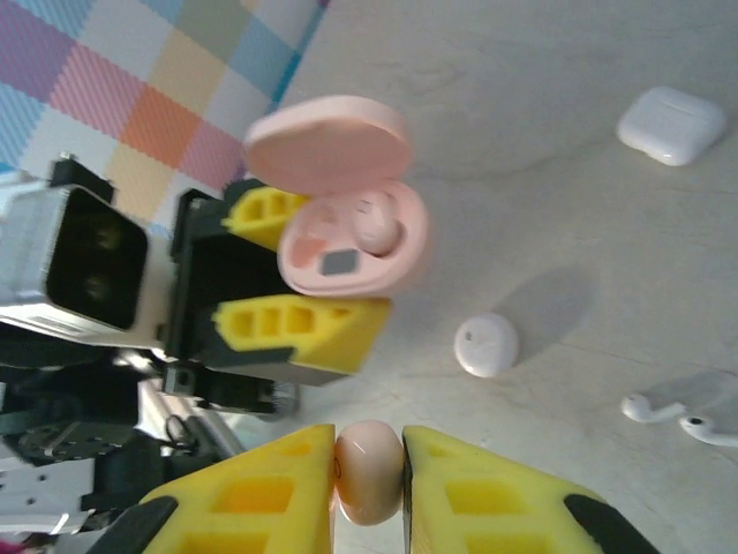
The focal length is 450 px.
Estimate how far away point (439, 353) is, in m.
0.385
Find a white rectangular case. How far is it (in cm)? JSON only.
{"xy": [672, 125], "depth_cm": 30.1}
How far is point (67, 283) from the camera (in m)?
0.139
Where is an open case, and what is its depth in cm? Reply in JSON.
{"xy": [352, 237], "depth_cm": 15.3}
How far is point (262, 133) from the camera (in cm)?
14.1
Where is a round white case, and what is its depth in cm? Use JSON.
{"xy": [486, 345], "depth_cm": 33.8}
